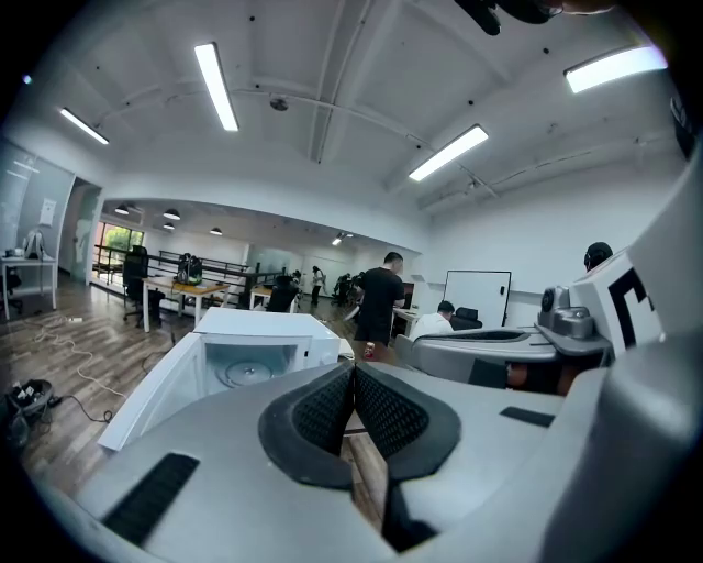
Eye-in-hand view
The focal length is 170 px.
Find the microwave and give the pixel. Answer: (247, 357)
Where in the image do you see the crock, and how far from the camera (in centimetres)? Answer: I can't spot any crock.
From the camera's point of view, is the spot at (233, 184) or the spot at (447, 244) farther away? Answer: the spot at (447, 244)
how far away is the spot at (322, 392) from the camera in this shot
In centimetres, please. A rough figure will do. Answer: 7 cm
